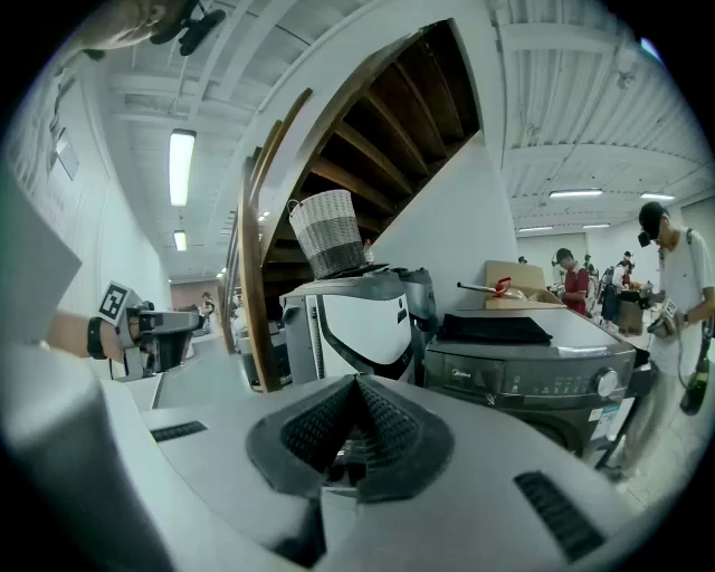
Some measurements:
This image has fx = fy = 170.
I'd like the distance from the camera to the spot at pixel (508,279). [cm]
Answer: 92.3 centimeters
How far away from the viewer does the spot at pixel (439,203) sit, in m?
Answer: 1.562 meters
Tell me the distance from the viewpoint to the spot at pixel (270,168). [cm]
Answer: 109.9 centimeters
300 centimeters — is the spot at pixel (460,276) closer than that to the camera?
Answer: yes
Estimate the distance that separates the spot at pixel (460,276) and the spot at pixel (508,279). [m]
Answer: 0.658 meters
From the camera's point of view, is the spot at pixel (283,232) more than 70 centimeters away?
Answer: yes
